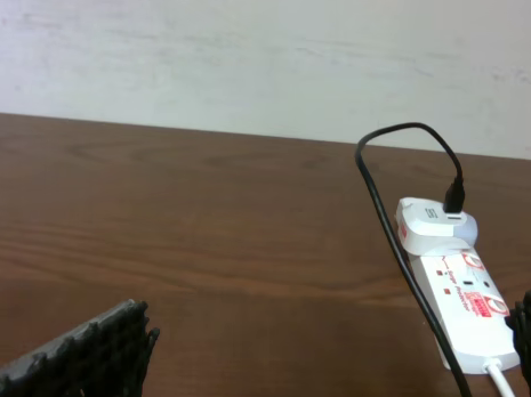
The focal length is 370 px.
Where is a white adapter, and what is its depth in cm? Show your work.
Location: (436, 234)
Endpoints: (426, 200), (488, 367)
Size in the image = √((488 - 426)² + (367 - 200)²) = 178 px
True size ≈ 15.6 cm
Distance = focal length · true size / size in the image = 370 · 15.6 / 178 = 32.4 cm
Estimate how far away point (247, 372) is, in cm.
25.6
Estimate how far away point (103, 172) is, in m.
0.46
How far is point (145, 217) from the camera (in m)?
0.40
